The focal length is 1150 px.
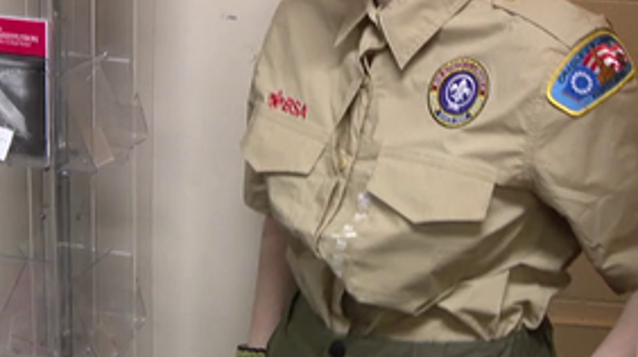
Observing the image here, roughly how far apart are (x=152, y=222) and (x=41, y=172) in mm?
228

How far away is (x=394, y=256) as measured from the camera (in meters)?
1.23

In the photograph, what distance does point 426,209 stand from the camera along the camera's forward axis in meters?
1.19

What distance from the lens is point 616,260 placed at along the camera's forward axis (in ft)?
3.89

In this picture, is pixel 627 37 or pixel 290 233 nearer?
pixel 290 233

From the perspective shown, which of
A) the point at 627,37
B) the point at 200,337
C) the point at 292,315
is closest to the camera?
the point at 292,315

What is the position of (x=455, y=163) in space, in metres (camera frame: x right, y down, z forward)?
(0.14, -0.02, 1.19)

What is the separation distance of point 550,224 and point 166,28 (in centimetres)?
68

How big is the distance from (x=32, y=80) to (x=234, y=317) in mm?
529

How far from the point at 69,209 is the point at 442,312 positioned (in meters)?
0.56

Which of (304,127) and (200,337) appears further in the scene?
(200,337)

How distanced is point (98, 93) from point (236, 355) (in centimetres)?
43

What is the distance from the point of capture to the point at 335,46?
1340 millimetres

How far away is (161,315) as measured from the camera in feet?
5.84

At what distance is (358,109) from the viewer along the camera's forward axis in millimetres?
1291

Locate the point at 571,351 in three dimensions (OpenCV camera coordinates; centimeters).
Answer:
(61, 42, 281)

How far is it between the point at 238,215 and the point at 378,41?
0.53 meters

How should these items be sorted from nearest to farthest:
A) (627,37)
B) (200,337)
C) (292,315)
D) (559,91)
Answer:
(559,91)
(292,315)
(200,337)
(627,37)

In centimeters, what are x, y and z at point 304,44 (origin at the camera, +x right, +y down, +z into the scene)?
(-2, -16, 138)

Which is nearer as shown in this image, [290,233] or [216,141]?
[290,233]

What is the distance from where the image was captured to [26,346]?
1.58 metres

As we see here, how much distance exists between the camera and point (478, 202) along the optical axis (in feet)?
3.89

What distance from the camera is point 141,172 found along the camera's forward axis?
1.69 metres
